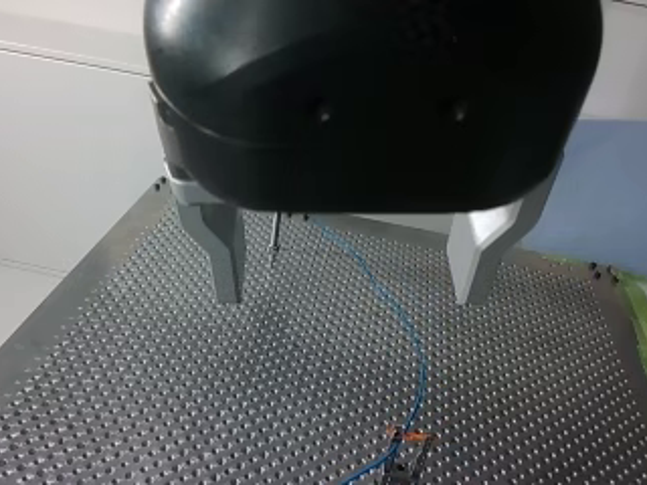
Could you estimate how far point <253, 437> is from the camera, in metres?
0.647 metres
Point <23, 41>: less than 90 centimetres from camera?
no
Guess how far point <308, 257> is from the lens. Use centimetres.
96.3 centimetres
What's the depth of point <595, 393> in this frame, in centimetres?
78.9 centimetres
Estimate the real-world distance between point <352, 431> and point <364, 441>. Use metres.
0.018 metres
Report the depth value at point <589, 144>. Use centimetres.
132.9 centimetres
